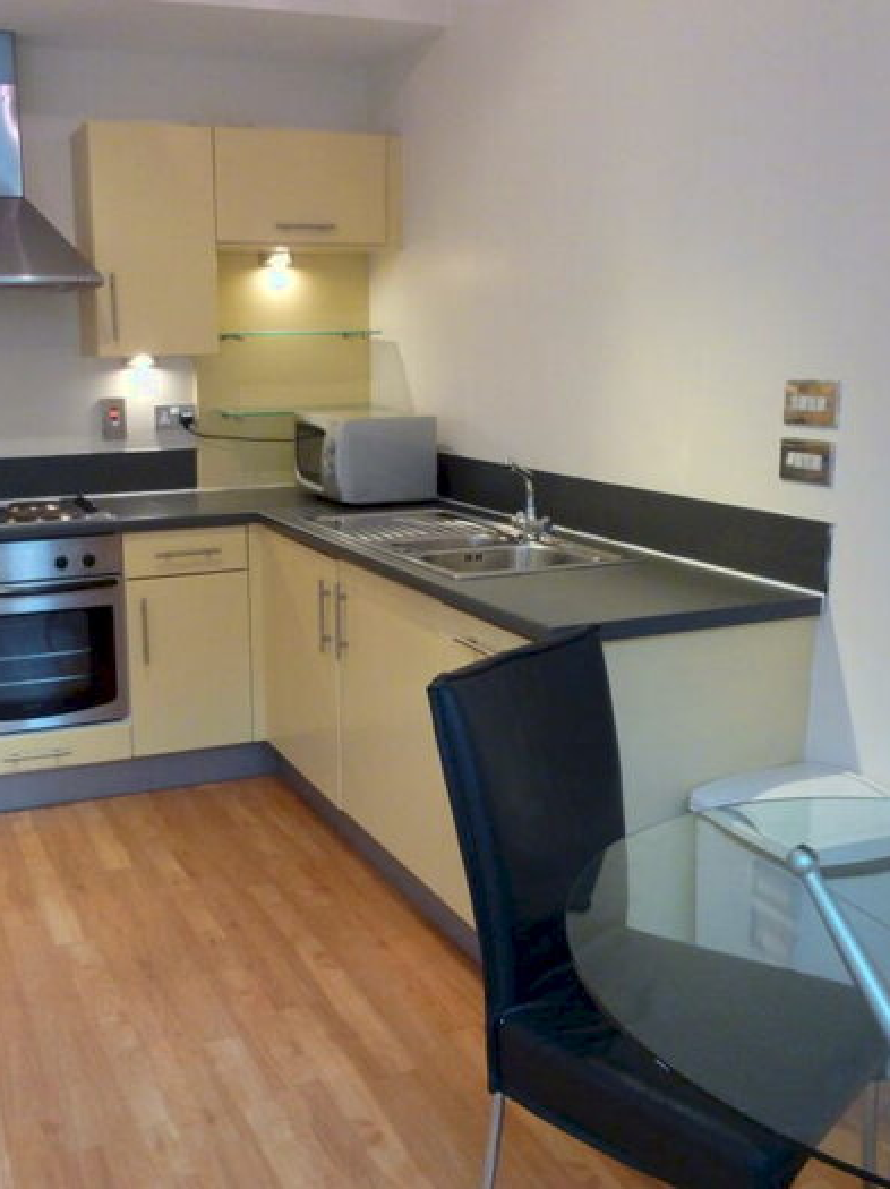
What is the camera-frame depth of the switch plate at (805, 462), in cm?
237.6
